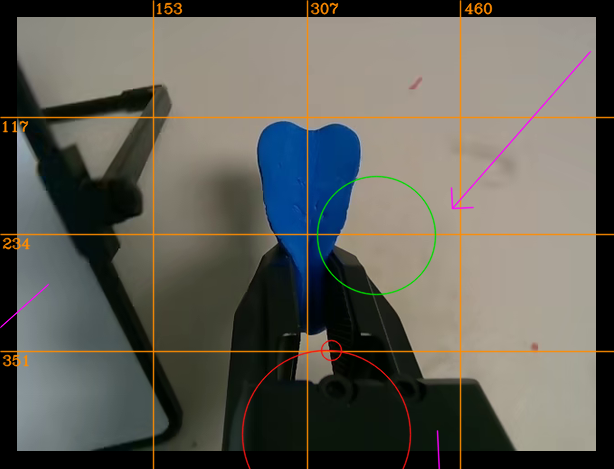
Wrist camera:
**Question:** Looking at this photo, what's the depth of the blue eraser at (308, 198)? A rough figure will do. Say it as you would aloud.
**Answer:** twelve centimetres

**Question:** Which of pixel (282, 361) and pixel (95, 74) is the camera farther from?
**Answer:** pixel (95, 74)

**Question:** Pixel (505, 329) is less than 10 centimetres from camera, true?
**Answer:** nope

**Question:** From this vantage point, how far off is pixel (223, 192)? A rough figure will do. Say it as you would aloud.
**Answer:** twenty centimetres

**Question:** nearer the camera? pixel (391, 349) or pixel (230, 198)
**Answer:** pixel (391, 349)

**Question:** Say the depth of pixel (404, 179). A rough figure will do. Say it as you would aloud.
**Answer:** twenty-one centimetres

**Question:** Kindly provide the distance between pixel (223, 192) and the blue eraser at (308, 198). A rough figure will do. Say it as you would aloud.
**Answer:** ten centimetres

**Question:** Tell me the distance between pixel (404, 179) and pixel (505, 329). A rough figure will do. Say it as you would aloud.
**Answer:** ten centimetres

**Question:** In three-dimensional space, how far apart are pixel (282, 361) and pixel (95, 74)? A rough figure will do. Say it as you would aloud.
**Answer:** twenty-two centimetres

